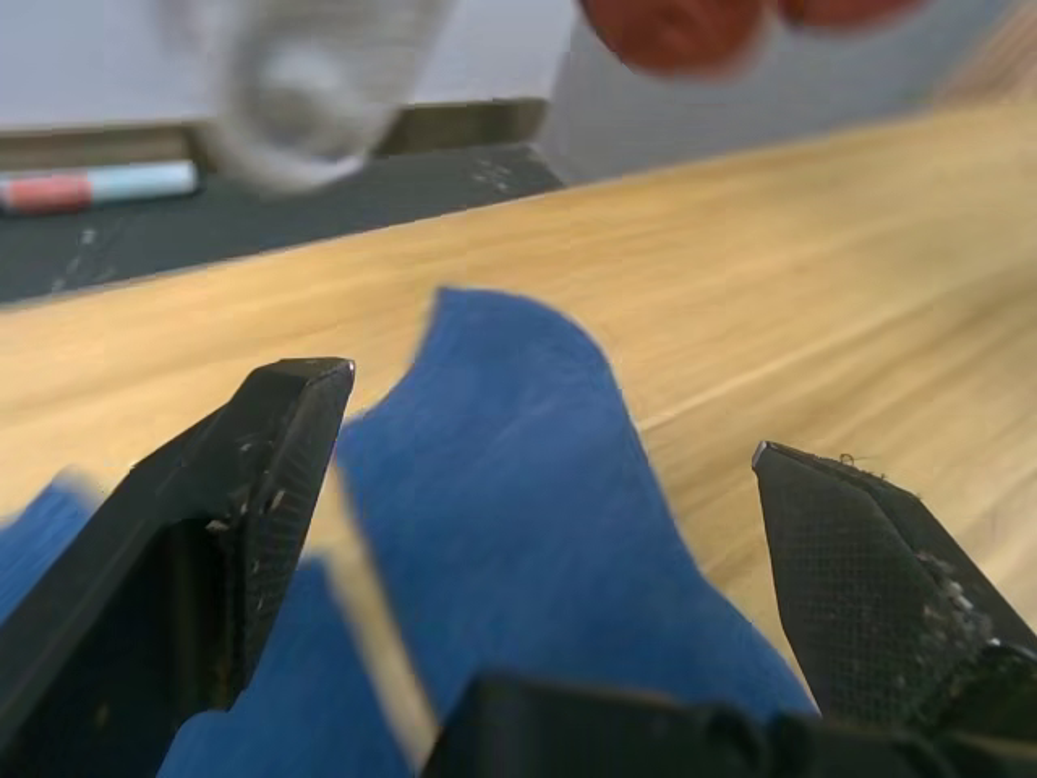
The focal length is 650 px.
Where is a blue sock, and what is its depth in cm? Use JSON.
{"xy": [530, 555], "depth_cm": 15.1}
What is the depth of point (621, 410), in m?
0.180
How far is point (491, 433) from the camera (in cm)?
16.8
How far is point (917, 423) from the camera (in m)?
0.204
